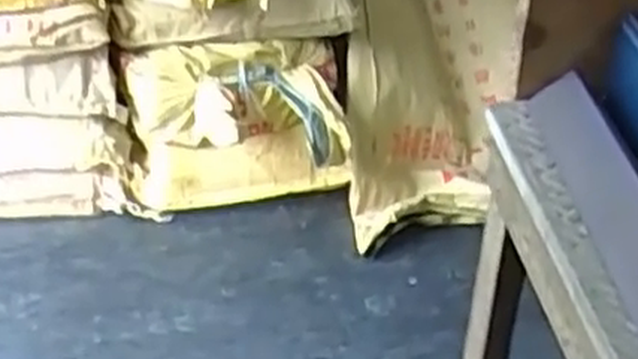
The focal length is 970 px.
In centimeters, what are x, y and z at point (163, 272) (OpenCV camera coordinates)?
(-27.4, 16.5, 172.5)

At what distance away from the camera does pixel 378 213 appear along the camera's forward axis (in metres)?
1.81

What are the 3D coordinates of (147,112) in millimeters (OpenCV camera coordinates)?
(-315, -122, 1799)

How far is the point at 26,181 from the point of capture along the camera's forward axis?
181.9 centimetres

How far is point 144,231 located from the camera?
1.86 metres

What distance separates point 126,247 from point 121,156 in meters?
0.17

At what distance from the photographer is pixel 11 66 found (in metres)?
1.67

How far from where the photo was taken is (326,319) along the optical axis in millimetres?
1646

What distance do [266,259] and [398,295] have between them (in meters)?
0.24

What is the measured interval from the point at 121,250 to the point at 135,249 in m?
0.02

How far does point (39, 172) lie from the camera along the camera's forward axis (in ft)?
5.92

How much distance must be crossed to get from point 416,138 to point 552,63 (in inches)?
54.49

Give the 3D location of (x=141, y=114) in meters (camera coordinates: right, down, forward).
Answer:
(-0.326, -0.119, 1.798)

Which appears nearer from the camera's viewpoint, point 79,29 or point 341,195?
point 79,29

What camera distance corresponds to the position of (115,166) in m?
1.82

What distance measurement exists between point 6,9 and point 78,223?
434mm

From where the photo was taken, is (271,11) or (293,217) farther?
(293,217)

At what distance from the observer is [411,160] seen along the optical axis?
6.504 feet

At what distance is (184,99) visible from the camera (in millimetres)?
1767

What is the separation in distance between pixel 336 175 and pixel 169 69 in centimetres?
36.9

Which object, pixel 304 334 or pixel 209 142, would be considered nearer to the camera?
pixel 304 334
